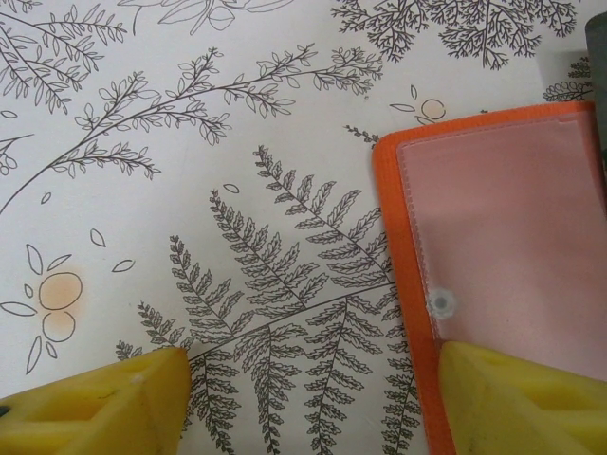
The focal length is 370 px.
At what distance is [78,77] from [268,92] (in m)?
0.07

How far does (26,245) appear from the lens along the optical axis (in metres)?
0.11

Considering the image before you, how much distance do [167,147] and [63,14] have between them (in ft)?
0.22

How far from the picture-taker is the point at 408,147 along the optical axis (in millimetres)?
110

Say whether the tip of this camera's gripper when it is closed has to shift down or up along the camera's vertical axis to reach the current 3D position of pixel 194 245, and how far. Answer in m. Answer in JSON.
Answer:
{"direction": "up", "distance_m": 0.029}

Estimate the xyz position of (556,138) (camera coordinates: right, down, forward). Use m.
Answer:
(0.074, -0.026, 0.108)

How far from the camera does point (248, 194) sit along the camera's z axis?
0.369ft

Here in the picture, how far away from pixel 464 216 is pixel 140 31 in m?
0.12

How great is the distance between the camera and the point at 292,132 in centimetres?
11.7

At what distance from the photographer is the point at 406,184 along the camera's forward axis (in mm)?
108

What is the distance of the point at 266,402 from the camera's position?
99 mm

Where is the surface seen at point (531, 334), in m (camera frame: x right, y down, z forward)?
(0.062, 0.029, 0.100)

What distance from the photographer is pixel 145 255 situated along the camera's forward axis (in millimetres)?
109

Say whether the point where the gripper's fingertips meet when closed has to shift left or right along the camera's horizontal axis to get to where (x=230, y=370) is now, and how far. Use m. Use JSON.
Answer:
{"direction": "left", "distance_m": 0.023}

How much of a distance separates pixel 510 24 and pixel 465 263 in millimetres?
85

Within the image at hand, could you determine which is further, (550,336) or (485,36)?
(485,36)

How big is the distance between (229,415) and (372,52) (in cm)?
11.9

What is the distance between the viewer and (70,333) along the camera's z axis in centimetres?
10.5

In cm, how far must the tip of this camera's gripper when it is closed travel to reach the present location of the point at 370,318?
2.1

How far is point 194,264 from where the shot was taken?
0.11 meters

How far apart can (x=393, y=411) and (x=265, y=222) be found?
0.06 m

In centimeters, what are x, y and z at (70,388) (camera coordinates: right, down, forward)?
(-4.6, 3.1, 7.1)

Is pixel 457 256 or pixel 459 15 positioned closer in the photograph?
pixel 457 256

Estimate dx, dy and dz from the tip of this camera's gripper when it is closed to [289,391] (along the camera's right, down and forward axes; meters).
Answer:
(-0.006, 0.010, 0.006)
